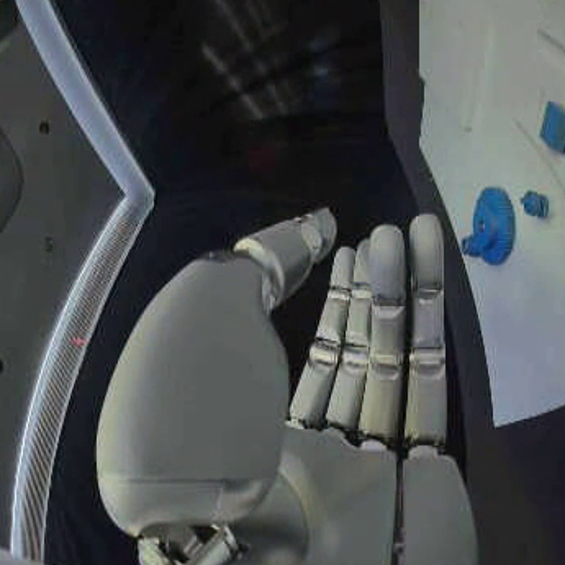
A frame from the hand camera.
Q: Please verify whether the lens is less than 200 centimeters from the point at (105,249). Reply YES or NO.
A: YES
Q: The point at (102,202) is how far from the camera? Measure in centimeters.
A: 123.4 centimeters.
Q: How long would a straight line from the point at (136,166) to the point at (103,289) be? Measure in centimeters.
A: It comes to 81.9 centimeters.
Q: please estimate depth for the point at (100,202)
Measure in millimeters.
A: Estimated at 1222 millimeters.
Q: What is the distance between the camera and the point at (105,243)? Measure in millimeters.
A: 1237 millimeters, roughly.
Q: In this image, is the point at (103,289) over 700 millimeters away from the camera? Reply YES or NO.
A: YES
